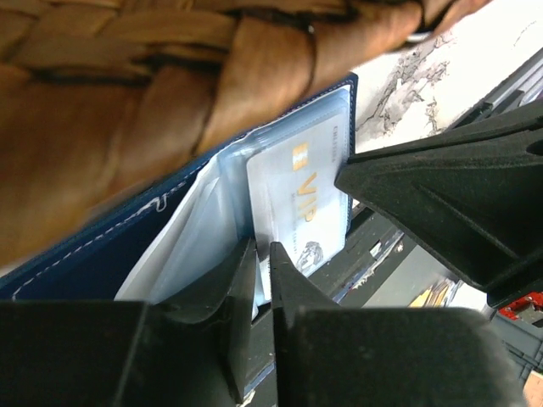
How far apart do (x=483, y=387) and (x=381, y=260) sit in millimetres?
299

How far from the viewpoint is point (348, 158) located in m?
0.161

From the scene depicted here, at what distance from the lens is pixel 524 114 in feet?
0.413

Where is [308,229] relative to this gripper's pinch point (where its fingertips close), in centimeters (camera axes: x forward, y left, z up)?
(1.5, -2.4, 0.8)

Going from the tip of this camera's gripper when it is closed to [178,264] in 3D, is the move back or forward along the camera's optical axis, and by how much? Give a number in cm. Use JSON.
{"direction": "back", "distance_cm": 2.7}

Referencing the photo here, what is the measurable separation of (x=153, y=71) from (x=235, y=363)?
86 mm

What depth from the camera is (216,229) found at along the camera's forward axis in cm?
12.9

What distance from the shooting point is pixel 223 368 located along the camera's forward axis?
0.077m

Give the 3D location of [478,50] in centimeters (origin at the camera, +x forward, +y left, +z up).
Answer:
(26.2, -16.3, 12.5)

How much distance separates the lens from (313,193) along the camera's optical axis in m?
0.154

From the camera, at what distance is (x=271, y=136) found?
123mm

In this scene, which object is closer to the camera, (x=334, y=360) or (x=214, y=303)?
(x=334, y=360)

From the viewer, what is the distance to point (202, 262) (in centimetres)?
13.2

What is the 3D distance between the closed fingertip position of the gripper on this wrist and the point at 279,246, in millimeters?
19

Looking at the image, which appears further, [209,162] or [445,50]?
[445,50]

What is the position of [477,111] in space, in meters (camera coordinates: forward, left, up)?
(0.331, -0.205, 0.097)

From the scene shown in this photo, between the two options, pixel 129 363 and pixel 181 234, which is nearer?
pixel 129 363

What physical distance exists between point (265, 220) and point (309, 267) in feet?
0.184

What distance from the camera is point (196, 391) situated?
0.062 m

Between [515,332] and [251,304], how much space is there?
2.495m

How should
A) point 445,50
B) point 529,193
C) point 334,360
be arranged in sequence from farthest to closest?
point 445,50
point 529,193
point 334,360

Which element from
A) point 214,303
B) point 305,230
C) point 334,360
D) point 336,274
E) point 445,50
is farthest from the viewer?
point 336,274

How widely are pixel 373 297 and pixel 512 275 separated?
0.767 feet

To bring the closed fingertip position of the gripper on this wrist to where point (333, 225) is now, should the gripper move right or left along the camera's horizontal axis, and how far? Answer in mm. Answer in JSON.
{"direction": "right", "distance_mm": 39}

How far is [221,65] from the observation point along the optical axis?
0.283 feet

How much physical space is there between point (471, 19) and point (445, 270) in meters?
0.513

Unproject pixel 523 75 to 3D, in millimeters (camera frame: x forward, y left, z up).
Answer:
(395, -301, 159)
